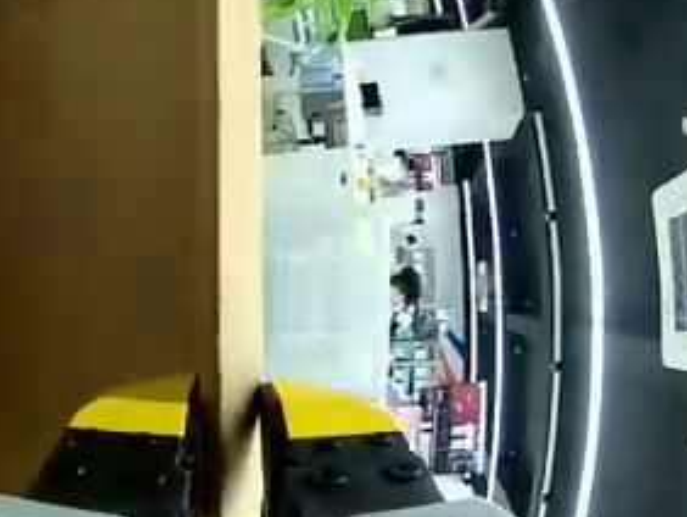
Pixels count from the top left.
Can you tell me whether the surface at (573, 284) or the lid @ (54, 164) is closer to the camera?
That would be the lid @ (54, 164).

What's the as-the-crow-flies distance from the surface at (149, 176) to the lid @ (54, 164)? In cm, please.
I get 3.8 cm.

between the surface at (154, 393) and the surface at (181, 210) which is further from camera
The surface at (181, 210) lies farther out.

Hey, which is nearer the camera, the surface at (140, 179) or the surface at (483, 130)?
Should be the surface at (140, 179).

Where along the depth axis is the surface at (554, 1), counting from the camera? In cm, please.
It's roughly 388.2 cm from the lens.

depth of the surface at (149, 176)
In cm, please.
Maybe 14.7 cm.

